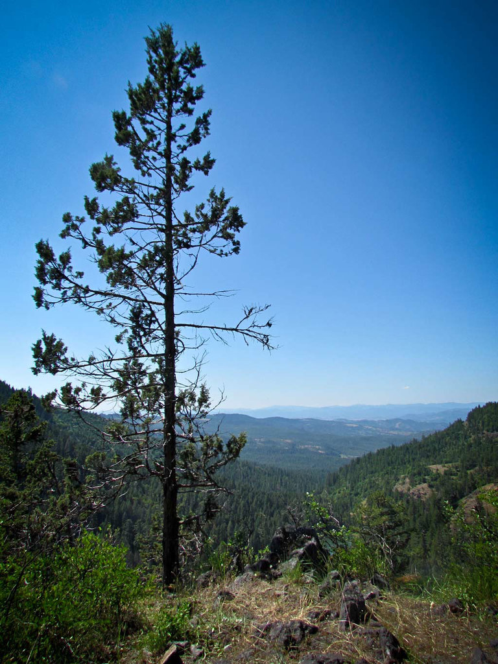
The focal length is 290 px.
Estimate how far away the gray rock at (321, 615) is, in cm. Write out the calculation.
Edge pixels: (307, 616), (339, 614)
Real span ≈ 33.4 cm
Span in pixels = sqrt((339 - 307)^2 + (616 - 614)^2) = 32 px
Distance from the camera = focal length * real span / span in pixels = 290 * 33.4 / 32 = 302.7 cm
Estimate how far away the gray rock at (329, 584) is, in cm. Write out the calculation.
Edge pixels: (318, 593), (341, 576)
Real span ≈ 35.4 cm
Span in pixels = sqrt((341 - 318)^2 + (593 - 576)^2) = 29 px
Distance from the camera = focal length * real span / span in pixels = 290 * 35.4 / 29 = 354.0 cm
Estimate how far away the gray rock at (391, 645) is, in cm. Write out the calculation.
Edge pixels: (384, 627), (393, 663)
Real span ≈ 30.6 cm
Span in pixels = sqrt((393 - 384)^2 + (663 - 627)^2) = 37 px
Distance from the camera = focal length * real span / span in pixels = 290 * 30.6 / 37 = 239.8 cm
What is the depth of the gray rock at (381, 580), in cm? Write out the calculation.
Edge pixels: (370, 577), (390, 589)
Real span ≈ 29.6 cm
Span in pixels = sqrt((390 - 370)^2 + (589 - 577)^2) = 23 px
Distance from the camera = focal length * real span / span in pixels = 290 * 29.6 / 23 = 373.2 cm
